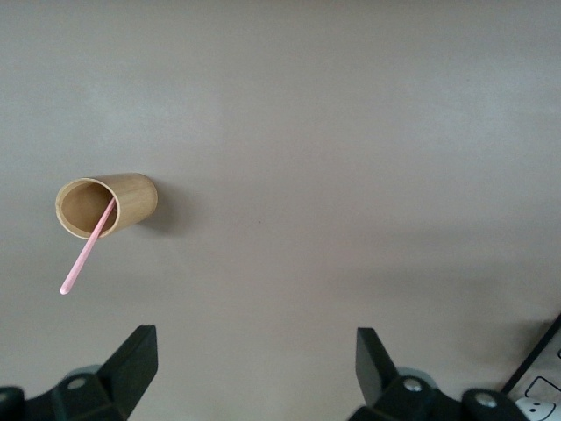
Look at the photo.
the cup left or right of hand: left
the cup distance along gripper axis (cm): 31.4
